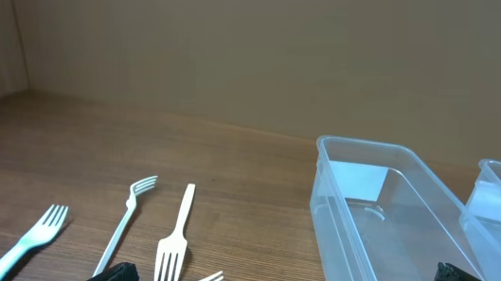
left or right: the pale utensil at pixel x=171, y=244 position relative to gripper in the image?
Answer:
left
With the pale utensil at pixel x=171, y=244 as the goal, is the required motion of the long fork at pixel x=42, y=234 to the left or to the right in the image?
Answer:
right
